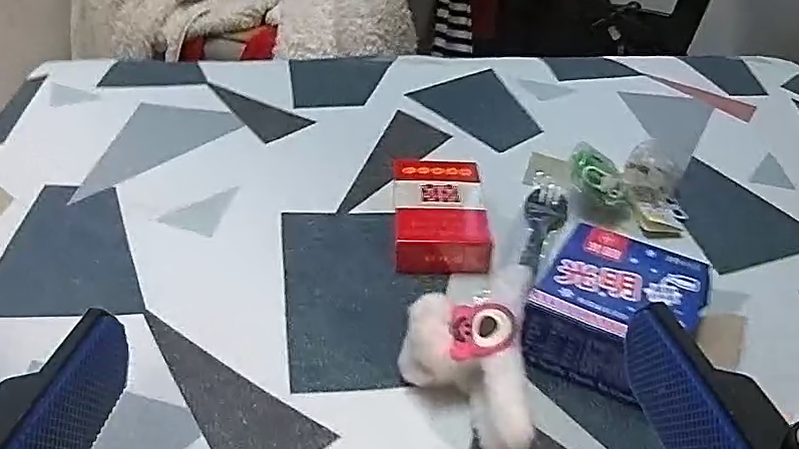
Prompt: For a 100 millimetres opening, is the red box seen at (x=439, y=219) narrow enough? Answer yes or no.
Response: Yes.

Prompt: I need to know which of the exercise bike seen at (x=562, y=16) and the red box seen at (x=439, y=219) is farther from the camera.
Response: exercise bike

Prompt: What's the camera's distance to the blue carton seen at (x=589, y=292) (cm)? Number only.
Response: 28.6

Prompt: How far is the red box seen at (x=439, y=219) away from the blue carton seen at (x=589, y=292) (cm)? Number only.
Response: 10.5

